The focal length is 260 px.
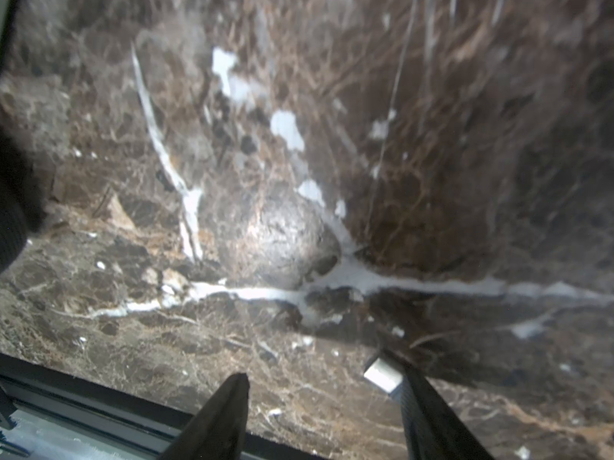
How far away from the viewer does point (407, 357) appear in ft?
0.32

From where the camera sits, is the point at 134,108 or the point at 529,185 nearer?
the point at 529,185

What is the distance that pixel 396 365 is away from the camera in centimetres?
10.0

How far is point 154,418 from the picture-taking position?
180 millimetres

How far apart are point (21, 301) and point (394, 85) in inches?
9.81

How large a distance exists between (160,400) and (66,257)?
100 millimetres

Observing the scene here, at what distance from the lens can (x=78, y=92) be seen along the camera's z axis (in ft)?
0.33

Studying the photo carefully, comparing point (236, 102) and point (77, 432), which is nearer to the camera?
point (236, 102)

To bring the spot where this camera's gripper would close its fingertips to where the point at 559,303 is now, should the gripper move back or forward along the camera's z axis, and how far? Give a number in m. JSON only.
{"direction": "back", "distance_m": 0.021}

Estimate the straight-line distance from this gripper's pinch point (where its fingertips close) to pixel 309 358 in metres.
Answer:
0.02

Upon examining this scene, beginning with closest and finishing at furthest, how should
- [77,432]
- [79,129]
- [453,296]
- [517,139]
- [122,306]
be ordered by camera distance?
[517,139], [453,296], [79,129], [122,306], [77,432]

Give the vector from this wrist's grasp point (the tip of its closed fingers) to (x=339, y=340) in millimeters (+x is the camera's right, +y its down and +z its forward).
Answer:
(7, -10, 11)

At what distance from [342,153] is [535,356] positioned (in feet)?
0.29

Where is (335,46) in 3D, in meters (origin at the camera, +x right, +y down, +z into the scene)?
(0.008, -0.045, 0.069)

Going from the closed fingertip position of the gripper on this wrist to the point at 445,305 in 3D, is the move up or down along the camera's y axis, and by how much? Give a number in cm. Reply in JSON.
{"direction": "up", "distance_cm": 2.9}

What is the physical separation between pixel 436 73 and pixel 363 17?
0.02m

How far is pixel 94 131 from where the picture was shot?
0.347 ft

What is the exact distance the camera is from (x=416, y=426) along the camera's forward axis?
0.08 m

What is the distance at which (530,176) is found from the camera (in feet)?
0.21

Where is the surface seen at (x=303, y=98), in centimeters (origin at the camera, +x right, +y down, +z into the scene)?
(-0.1, -3.6, 7.6)

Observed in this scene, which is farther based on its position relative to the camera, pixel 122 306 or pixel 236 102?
pixel 122 306

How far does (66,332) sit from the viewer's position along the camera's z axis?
0.18 meters

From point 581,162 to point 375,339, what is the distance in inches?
3.13

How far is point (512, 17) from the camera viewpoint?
55mm

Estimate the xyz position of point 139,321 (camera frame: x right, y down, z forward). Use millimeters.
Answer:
(-91, 47, 146)

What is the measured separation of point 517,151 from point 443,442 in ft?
0.23

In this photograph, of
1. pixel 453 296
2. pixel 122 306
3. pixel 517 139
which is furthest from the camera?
pixel 122 306
